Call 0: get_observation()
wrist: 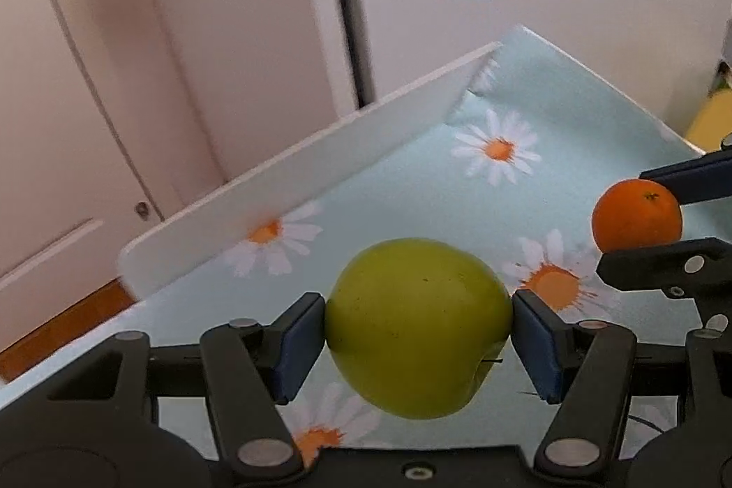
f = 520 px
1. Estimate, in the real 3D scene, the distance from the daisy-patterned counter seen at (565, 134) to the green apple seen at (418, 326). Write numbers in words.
eight inches
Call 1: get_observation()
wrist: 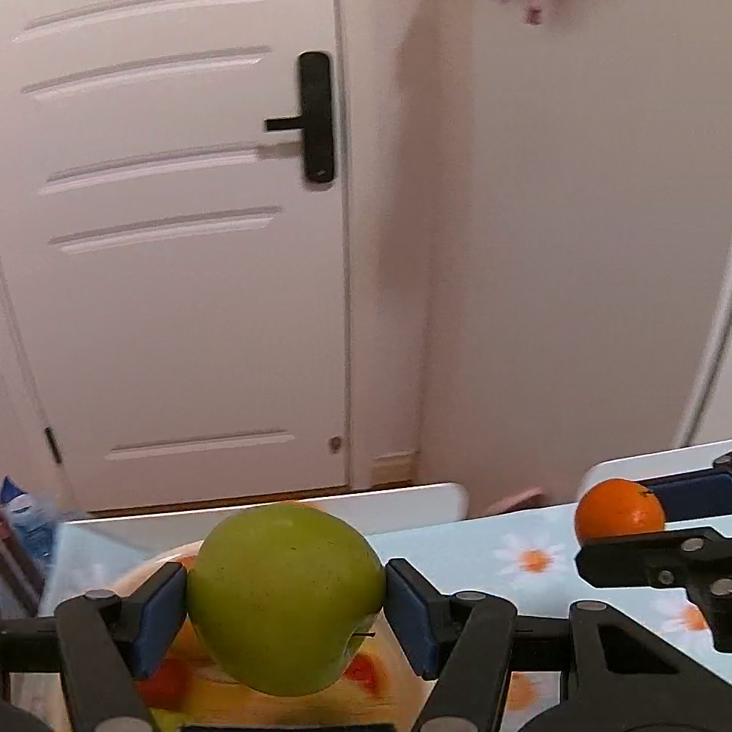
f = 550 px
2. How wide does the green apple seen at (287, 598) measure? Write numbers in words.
two inches
